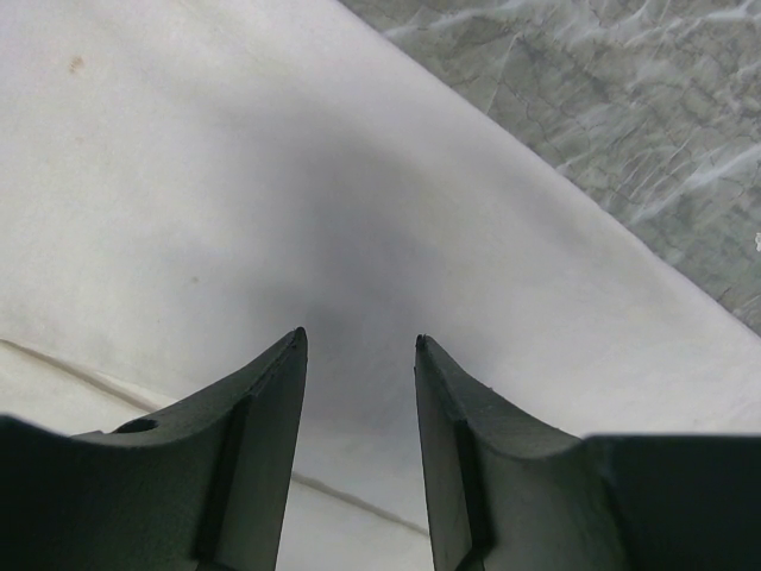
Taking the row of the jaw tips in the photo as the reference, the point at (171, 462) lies below it.
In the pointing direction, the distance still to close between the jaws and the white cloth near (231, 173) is 1.3 inches.
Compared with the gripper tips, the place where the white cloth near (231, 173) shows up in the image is higher.
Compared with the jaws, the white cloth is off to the left.
